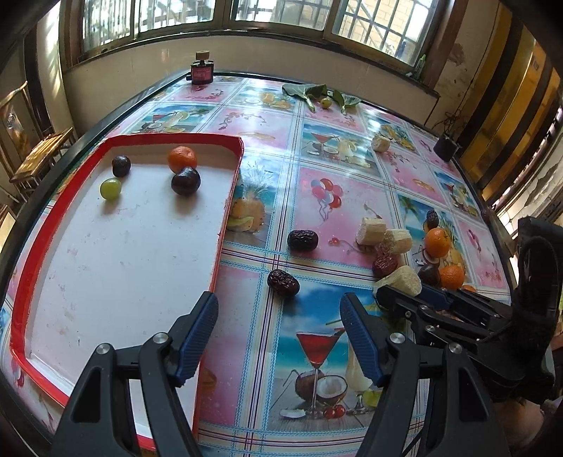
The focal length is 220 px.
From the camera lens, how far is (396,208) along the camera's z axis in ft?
0.829

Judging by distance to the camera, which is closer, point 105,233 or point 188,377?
point 188,377

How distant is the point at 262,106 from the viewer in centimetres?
35.5

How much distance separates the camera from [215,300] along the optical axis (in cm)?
11.1

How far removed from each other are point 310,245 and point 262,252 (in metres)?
0.042

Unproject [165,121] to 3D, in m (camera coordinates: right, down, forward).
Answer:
(-0.190, -0.194, 0.287)

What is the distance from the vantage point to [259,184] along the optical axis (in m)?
0.230

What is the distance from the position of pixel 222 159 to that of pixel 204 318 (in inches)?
7.81

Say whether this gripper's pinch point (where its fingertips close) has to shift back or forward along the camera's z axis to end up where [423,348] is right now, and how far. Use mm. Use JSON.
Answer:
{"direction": "back", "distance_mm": 62}

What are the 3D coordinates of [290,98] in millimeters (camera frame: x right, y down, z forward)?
(25, -299, 398)

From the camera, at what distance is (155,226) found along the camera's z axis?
0.578 feet

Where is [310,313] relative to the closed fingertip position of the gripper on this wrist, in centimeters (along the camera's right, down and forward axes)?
(2.5, 2.5, 3.3)

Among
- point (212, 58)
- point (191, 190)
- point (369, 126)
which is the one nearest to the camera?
point (191, 190)

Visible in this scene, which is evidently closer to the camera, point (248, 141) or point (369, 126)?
point (248, 141)

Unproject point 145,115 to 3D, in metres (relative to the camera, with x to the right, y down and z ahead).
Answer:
(-0.247, -0.226, 0.297)

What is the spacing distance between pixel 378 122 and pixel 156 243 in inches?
20.03

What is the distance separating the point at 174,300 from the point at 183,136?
0.186 meters

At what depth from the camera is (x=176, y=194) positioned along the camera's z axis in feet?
0.655

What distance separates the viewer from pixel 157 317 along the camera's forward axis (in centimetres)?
13.6

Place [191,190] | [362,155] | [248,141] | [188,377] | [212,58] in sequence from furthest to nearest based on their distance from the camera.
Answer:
[212,58], [362,155], [248,141], [191,190], [188,377]

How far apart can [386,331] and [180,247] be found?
0.162m

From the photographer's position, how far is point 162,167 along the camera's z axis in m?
0.218

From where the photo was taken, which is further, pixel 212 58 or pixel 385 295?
pixel 212 58

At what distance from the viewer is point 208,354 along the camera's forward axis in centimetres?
13.3

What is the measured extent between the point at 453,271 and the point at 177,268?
268 millimetres

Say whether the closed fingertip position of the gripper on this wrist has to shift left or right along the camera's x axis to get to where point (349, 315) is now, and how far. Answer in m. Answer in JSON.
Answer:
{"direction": "right", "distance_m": 0.036}

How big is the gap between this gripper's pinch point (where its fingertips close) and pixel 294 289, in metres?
0.029
